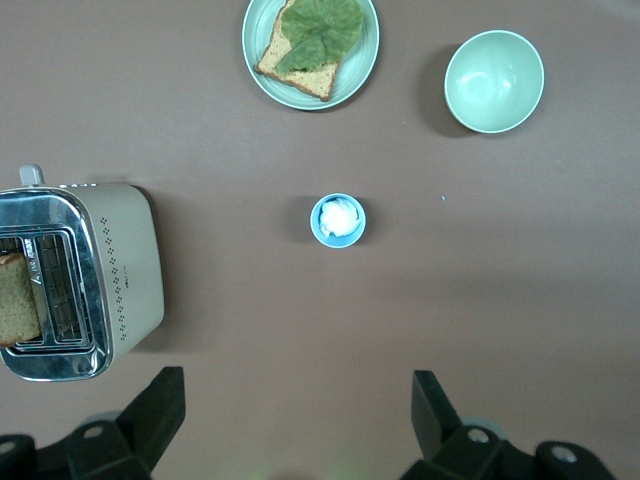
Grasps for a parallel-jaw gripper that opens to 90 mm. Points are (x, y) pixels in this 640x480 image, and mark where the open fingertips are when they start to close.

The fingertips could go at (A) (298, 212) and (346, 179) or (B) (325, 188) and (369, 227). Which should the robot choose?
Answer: B

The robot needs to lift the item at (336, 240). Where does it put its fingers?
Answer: [[308, 216], [366, 219]]

